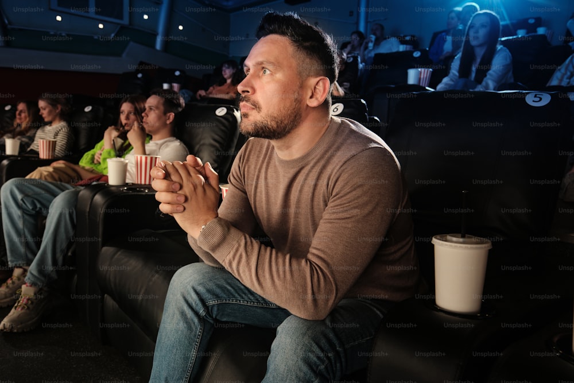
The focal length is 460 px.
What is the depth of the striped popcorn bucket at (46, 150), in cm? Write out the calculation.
Endpoints: (47, 139), (47, 159)
Actual size ≈ 11.9 cm
Size in the image = 159 - 139 = 20 px
Distance = focal length × actual size / size in the image = 460 × 11.9 / 20 = 273.7 cm
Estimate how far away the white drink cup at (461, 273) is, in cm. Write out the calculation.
Endpoints: (460, 234), (460, 313)
Actual size ≈ 14.3 cm
Size in the image = 313 - 234 = 79 px
Distance = focal length × actual size / size in the image = 460 × 14.3 / 79 = 83.3 cm
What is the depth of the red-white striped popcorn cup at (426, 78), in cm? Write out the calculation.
Endpoints: (425, 68), (425, 87)
Actual size ≈ 12.5 cm
Size in the image = 87 - 68 = 19 px
Distance = focal length × actual size / size in the image = 460 × 12.5 / 19 = 302.6 cm
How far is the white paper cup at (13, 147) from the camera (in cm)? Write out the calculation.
Endpoints: (12, 138), (12, 155)
Actual size ≈ 10.7 cm
Size in the image = 155 - 138 = 17 px
Distance = focal length × actual size / size in the image = 460 × 10.7 / 17 = 289.5 cm
